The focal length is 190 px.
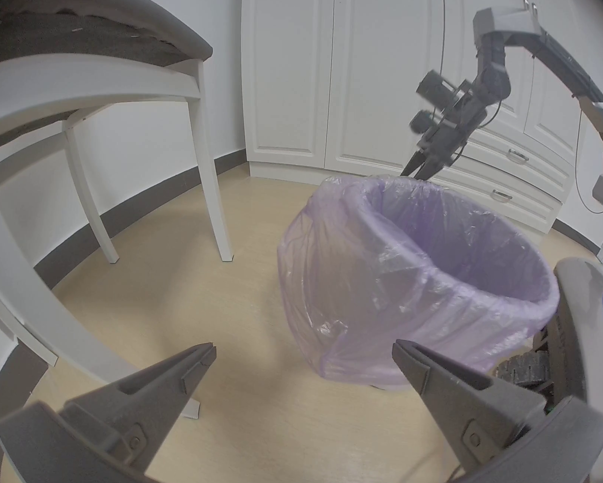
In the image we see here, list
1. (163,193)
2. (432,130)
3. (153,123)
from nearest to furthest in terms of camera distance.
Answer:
(432,130) < (153,123) < (163,193)

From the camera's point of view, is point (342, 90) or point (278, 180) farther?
point (278, 180)

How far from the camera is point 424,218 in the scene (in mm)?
244

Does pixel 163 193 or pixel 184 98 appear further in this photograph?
pixel 163 193

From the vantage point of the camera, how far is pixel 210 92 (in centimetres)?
77.1

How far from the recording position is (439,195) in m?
0.230

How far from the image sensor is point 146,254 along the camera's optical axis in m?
0.456

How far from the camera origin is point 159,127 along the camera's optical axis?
593 mm

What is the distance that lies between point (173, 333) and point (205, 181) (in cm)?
28.7

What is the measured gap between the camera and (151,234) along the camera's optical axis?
1.750ft

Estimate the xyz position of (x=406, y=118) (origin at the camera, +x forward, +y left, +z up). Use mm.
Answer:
(598, -391, 464)

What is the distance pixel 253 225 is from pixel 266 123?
51.5 cm

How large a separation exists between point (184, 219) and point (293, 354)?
0.581 meters

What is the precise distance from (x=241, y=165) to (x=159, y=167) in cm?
57.6

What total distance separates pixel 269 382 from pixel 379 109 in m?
0.867

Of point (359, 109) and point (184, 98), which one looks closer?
point (184, 98)

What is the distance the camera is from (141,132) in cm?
53.2

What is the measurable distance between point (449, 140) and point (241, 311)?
0.476 m

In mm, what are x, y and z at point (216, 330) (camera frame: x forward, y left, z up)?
(302, 151, -156)

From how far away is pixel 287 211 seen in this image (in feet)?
2.201

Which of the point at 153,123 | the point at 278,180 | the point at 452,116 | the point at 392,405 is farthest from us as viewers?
the point at 278,180

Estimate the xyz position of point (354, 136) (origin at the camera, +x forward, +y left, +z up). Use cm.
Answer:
(70.4, -21.0, 42.3)

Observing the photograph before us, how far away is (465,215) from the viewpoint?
0.209 metres
